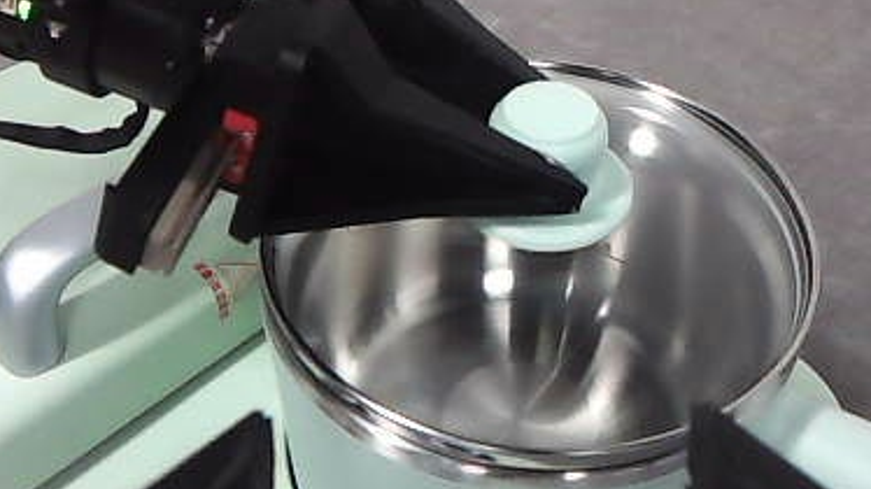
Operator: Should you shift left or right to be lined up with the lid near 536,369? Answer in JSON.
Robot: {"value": "right"}
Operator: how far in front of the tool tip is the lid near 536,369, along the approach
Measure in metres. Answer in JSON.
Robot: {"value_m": 0.193}
